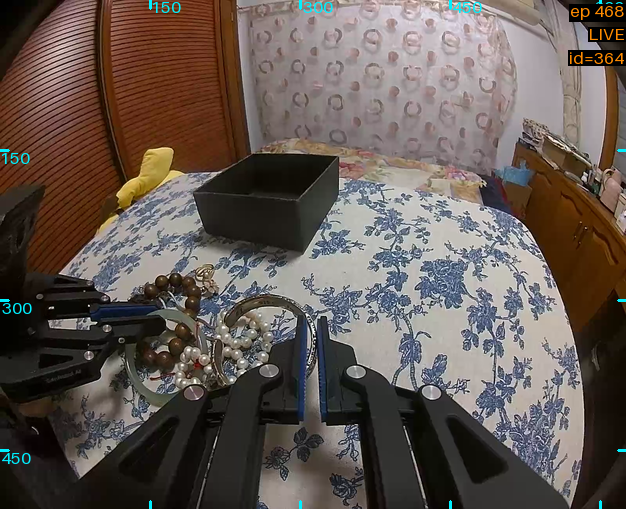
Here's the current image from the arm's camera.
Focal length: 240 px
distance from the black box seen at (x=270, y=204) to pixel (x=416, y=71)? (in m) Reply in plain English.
It comes to 2.018m.
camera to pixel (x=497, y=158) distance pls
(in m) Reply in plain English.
Estimated at 1.447m.
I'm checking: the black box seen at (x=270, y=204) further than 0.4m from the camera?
No
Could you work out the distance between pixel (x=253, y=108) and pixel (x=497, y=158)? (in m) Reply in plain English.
Roughly 2.276m in a straight line.
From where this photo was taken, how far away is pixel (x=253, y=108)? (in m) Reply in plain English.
About 1.938m from the camera.
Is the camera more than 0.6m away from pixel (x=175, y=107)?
Yes
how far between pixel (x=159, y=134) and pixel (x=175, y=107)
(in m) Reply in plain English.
Roughly 0.159m in a straight line.
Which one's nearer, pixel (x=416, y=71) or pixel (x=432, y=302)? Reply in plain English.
Pixel (x=432, y=302) is the nearer one.
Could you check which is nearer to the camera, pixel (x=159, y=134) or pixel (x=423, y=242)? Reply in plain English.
Pretty sure it's pixel (x=423, y=242).
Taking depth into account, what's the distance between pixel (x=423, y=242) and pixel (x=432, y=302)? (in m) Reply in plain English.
It comes to 0.082m.
